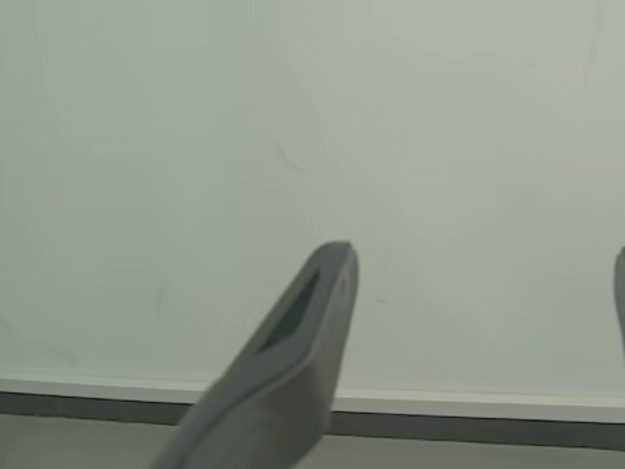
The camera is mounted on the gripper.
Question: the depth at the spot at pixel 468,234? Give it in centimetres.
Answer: Somewhere near 66.7cm.

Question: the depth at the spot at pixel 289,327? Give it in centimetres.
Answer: Somewhere near 9.5cm.

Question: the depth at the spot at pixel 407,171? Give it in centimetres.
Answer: Somewhere near 66.2cm.

